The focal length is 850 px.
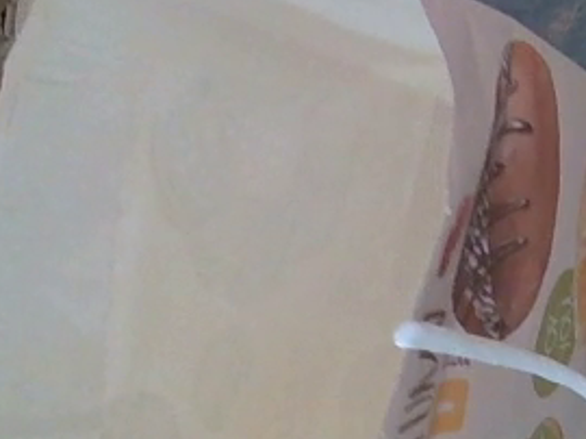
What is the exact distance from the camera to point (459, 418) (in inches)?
7.65

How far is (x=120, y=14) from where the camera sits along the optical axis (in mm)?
216

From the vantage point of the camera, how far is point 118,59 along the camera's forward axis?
21.9 centimetres

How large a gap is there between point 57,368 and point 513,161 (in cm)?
12.8

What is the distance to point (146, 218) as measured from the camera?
8.85 inches

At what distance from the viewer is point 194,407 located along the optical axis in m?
0.226

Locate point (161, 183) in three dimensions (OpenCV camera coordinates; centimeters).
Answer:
(-3.3, -0.9, 22.3)

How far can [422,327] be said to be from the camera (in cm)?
16.9

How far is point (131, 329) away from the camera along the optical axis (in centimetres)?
22.7

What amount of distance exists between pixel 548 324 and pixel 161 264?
0.363 feet

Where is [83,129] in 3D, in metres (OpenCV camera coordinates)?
(-0.053, -0.023, 0.225)

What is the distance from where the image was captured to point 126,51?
0.716 feet

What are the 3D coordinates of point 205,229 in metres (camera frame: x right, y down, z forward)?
(-0.022, 0.002, 0.224)

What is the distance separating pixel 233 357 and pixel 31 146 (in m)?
0.076

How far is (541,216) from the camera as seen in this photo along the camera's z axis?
0.721 feet
